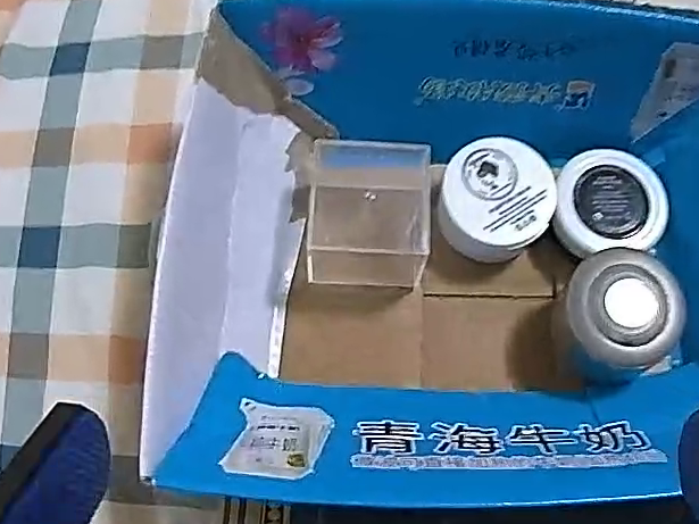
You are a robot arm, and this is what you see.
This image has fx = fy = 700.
Input: Determine whether the black-lidded jar at (612, 200) or the open blue cardboard box at (499, 459) is closer to the camera.
Output: That's the open blue cardboard box.
Input: In the actual world, the black-lidded jar at (612, 200) is how far from the silver tin at (624, 316)? No need to be exact.
Output: ~0.08 m
Input: How wide should I open the fingers to get around the white jar at (496, 194)? No need to be exact.
Output: 0.07 m
